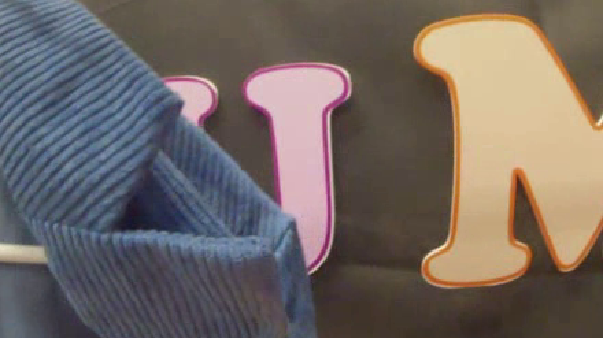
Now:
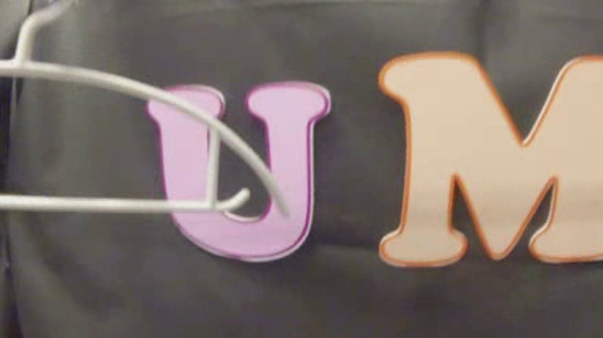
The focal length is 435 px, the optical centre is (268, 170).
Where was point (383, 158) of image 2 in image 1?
[421, 151]
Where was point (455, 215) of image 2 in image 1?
[517, 219]
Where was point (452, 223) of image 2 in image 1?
[514, 230]
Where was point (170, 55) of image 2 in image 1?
[150, 41]
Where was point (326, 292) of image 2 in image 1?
[352, 321]
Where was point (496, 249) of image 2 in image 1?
[566, 259]
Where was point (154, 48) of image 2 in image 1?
[130, 34]
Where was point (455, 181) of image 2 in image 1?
[517, 176]
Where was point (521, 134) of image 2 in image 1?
[594, 113]
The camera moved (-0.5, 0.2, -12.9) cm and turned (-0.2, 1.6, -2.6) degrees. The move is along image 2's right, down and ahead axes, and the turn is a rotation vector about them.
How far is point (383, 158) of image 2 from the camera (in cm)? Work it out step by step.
Same point in image 1: (421, 151)
Lens distortion: too large to triangulate
Depth ≈ 54.9 cm
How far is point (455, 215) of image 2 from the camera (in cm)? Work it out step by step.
Same point in image 1: (517, 219)
Lens distortion: too large to triangulate
Depth ≈ 51.8 cm
